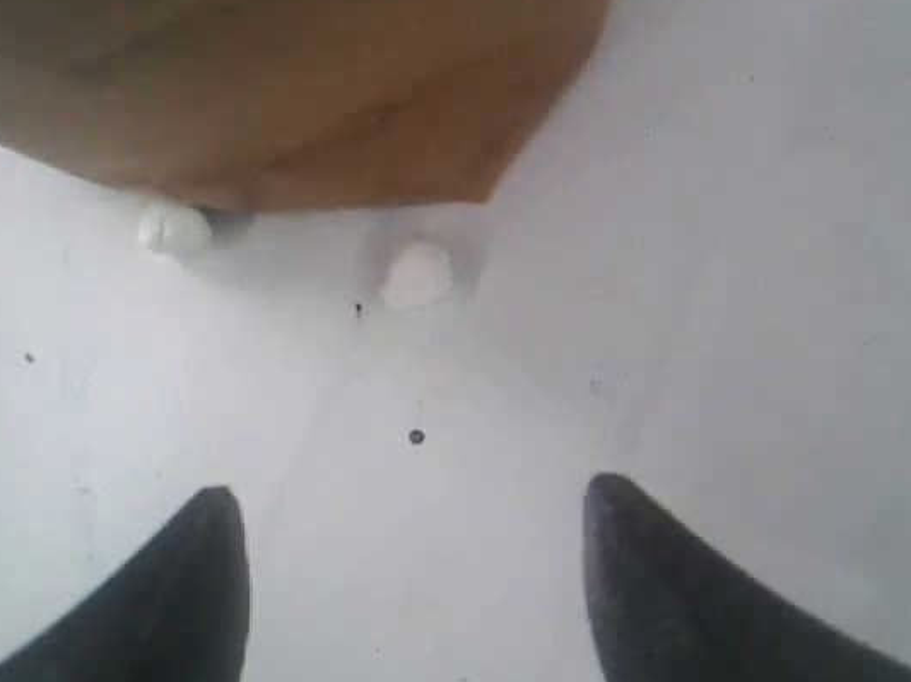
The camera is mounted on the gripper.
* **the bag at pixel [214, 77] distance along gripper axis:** 8 cm
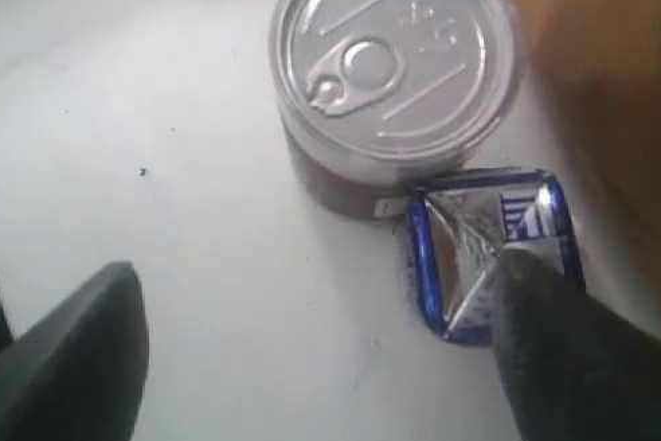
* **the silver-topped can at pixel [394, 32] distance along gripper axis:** 9 cm
